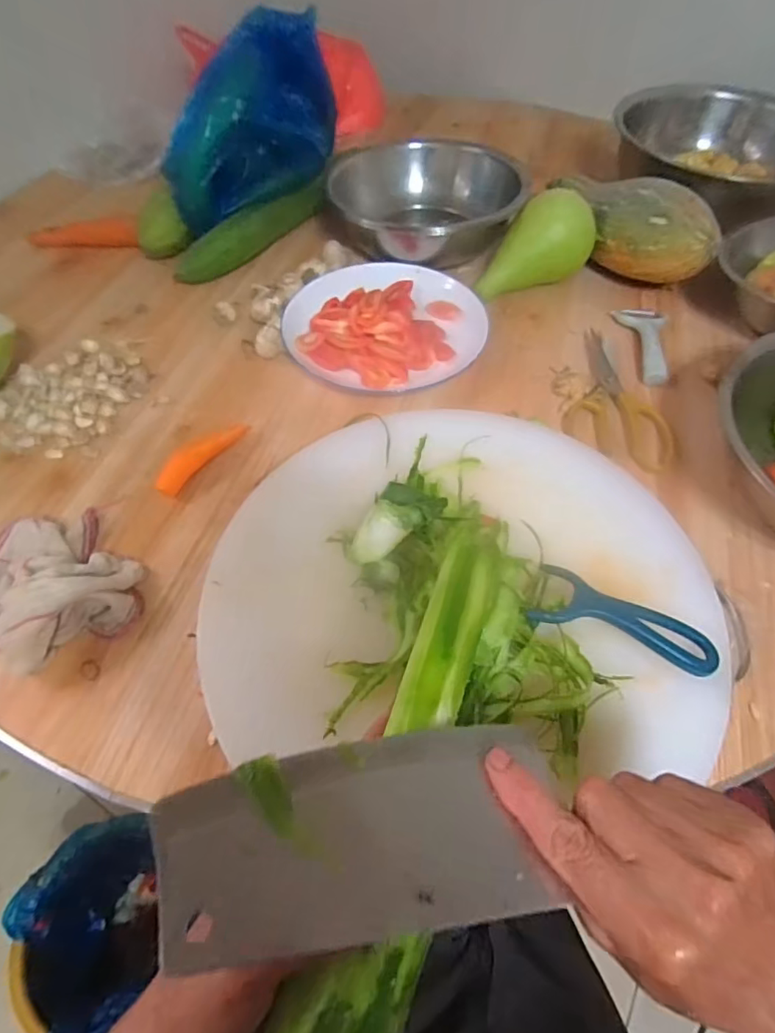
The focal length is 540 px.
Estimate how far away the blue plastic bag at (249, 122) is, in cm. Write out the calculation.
Endpoints: (253, 8), (253, 205)
Real span ≈ 26.6 cm
Span in pixels = 205 - 8 = 197 px
Depth = focal length * real span / span in pixels = 540 * 26.6 / 197 = 72.9 cm
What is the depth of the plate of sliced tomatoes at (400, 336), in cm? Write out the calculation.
Endpoints: (281, 328), (489, 328)
Real span ≈ 25.2 cm
Span in pixels = 489 - 281 = 208 px
Depth = focal length * real span / span in pixels = 540 * 25.2 / 208 = 65.4 cm
